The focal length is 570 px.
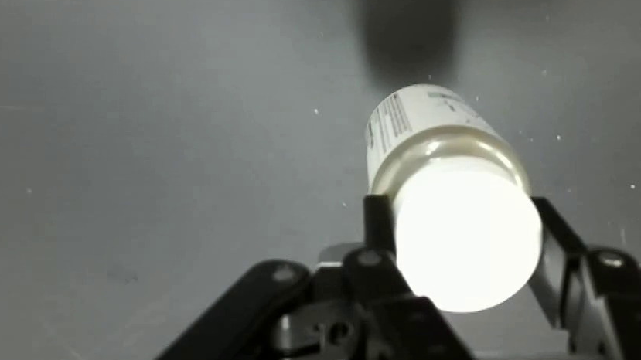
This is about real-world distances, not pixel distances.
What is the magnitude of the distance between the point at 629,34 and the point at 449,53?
93 mm

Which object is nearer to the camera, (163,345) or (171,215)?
(171,215)

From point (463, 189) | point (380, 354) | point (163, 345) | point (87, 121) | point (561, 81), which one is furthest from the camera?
point (163, 345)

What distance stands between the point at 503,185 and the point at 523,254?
0.02 metres

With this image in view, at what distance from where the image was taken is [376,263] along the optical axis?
124 millimetres

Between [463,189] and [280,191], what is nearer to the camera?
[463,189]

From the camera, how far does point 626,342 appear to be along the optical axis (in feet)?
0.29

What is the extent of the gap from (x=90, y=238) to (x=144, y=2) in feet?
0.50

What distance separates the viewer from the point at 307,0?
0.29 meters

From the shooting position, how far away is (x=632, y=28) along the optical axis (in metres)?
0.28

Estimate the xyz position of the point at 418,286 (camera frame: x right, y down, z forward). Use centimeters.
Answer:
(2.7, 2.9, 15.5)

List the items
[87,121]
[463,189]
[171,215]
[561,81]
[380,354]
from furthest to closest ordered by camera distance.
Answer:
[171,215] > [87,121] > [561,81] > [463,189] > [380,354]

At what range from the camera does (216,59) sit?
30.6 centimetres

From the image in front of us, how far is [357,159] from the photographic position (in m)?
0.33

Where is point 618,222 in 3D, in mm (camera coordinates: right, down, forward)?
(178, 26, 329)

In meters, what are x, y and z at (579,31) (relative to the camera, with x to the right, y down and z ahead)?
(0.134, -0.077, 0.284)

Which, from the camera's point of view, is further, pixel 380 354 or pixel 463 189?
pixel 463 189

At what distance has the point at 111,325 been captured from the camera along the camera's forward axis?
39.2cm

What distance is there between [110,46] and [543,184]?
0.25 metres

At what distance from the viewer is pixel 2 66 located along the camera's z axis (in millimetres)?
317

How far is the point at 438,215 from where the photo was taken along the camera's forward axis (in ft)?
0.50

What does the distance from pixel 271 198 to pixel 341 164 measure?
48 mm

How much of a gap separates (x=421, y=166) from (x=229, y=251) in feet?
0.71
